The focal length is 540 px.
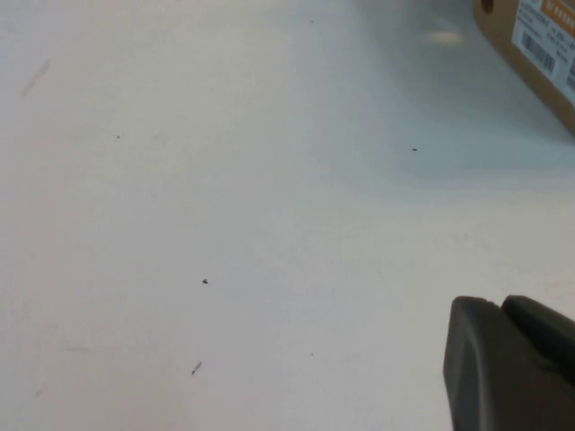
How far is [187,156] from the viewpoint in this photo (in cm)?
36.5

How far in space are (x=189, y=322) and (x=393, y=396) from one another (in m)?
0.101

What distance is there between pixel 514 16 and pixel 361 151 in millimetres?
165

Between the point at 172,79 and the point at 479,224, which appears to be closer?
the point at 479,224

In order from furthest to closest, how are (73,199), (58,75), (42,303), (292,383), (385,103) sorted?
(58,75) → (385,103) → (73,199) → (42,303) → (292,383)

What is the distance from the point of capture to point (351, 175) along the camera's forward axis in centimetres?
34.3

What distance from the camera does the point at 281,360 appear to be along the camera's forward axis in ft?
0.808

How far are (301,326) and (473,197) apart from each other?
138 millimetres

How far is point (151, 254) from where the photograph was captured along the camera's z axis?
0.980 feet

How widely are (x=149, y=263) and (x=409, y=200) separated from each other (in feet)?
0.505

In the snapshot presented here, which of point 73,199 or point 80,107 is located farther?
point 80,107

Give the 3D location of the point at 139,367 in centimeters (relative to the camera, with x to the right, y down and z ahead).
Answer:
(-6.5, 6.3, 24.7)

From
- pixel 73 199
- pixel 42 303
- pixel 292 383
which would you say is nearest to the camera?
pixel 292 383

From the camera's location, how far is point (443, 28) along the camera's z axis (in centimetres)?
49.5

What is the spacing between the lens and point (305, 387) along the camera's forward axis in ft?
0.775

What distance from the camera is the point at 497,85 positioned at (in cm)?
41.6

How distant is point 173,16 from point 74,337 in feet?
1.247

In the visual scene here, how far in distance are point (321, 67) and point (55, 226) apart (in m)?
0.247

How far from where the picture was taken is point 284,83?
433mm

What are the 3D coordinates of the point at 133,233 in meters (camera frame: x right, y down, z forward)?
(-0.086, 0.003, 0.312)

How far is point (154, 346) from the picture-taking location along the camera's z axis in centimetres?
25.5

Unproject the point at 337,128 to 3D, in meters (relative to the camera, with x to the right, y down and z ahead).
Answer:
(0.037, -0.070, 0.383)

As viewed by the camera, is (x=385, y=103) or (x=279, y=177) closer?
(x=279, y=177)
